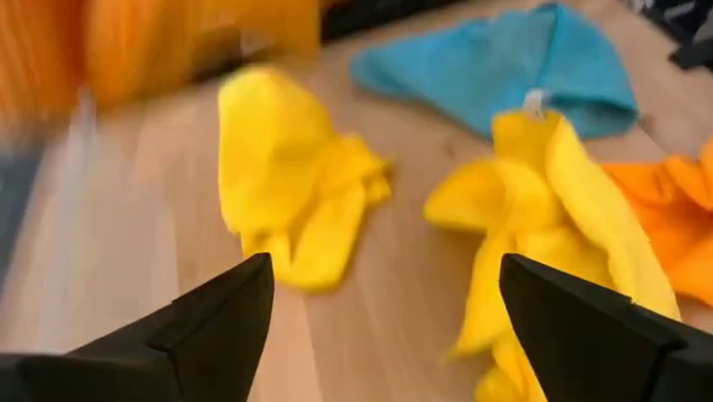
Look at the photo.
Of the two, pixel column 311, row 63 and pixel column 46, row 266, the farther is pixel column 311, row 63.
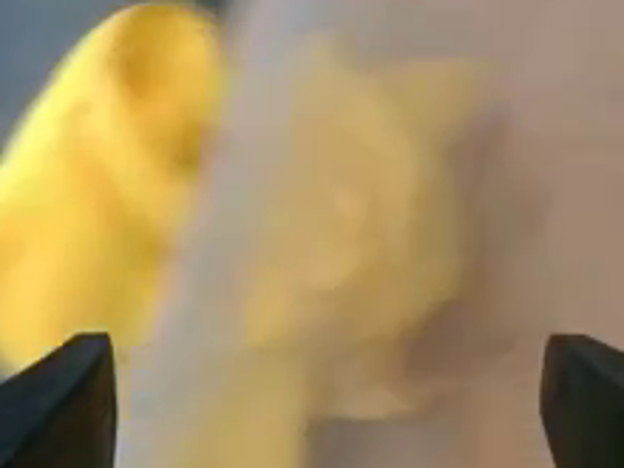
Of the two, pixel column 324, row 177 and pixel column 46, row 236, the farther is pixel column 324, row 177.
